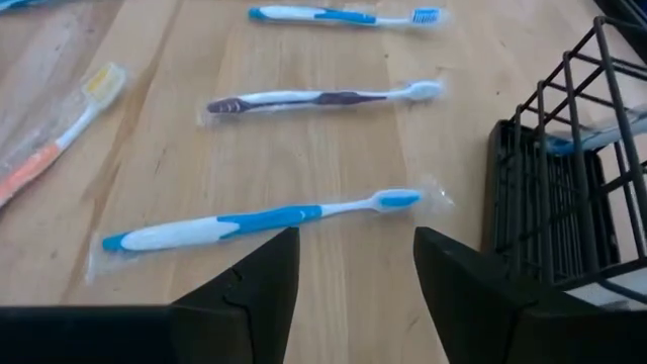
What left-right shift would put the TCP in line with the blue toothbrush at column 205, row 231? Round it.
Maybe 8 cm left.
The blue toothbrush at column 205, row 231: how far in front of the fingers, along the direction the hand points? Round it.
7 cm ahead.
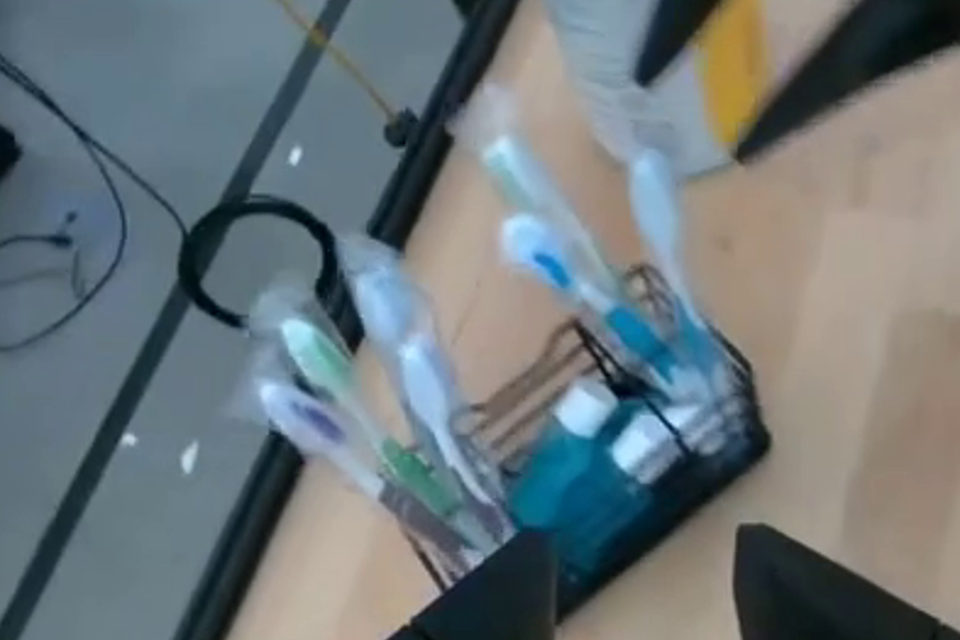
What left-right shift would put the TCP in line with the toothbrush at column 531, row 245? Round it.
Maybe 2 cm left.
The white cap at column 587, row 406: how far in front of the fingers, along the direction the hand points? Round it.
24 cm ahead.
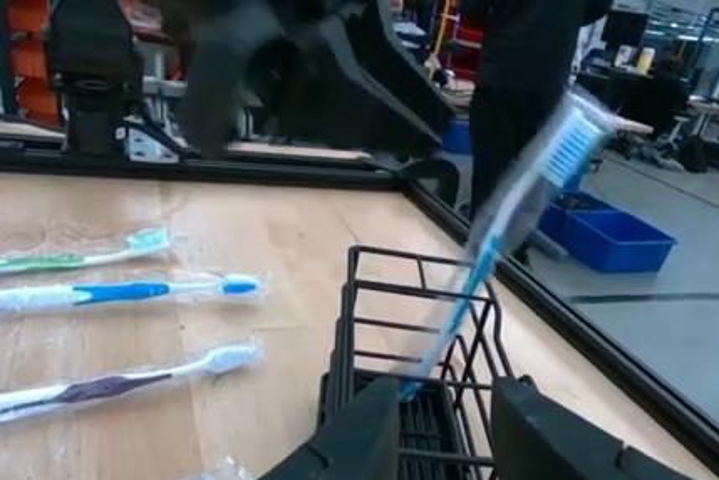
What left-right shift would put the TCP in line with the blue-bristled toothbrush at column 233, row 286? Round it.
Maybe 13 cm left.
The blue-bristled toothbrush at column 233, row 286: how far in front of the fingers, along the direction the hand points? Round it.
29 cm ahead.
